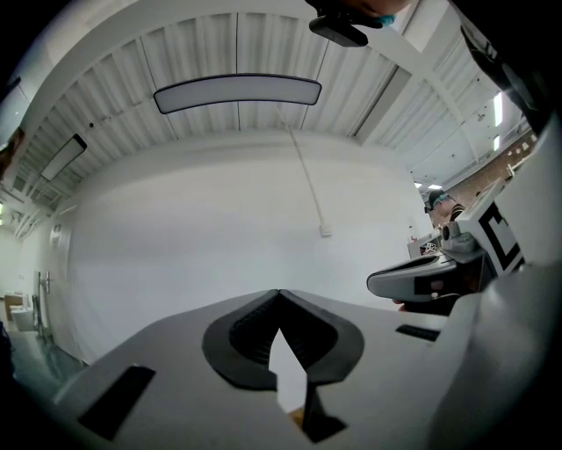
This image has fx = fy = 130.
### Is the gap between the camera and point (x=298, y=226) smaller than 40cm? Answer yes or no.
no

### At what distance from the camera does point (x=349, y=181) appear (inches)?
45.9in

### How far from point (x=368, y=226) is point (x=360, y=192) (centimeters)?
35.0cm

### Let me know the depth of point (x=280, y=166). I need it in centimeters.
109.2cm

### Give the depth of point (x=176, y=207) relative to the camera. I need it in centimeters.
84.2cm

